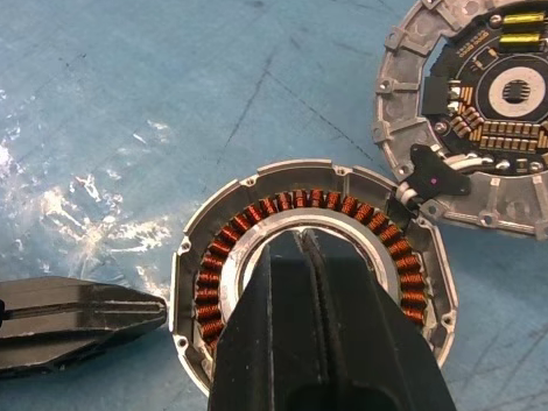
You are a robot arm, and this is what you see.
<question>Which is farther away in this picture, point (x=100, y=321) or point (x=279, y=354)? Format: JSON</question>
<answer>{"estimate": "point (x=100, y=321)"}</answer>
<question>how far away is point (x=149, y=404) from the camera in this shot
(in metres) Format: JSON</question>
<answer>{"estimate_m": 0.173}</answer>
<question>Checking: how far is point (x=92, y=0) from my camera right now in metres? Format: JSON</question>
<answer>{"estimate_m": 0.300}</answer>
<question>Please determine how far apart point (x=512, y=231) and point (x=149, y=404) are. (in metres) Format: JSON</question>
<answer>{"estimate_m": 0.141}</answer>
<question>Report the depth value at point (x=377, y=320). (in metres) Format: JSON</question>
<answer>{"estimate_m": 0.067}</answer>
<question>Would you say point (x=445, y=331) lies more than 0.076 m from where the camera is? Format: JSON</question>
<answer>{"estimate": true}</answer>
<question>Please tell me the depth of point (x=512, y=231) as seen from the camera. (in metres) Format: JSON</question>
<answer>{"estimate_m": 0.149}</answer>
